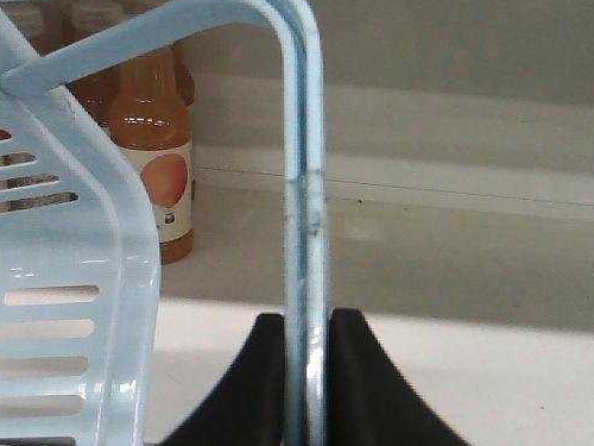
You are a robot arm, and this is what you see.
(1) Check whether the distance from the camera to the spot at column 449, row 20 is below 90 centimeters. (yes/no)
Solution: Yes
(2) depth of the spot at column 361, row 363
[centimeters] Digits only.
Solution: 9.1
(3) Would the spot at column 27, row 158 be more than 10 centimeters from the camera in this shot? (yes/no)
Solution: Yes
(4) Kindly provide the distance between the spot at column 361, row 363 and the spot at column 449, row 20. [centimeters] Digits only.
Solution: 48.4
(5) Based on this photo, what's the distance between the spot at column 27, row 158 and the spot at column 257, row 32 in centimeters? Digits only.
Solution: 34.8
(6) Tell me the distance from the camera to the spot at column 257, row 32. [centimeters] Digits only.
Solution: 51.8
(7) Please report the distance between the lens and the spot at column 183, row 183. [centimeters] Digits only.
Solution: 49.3
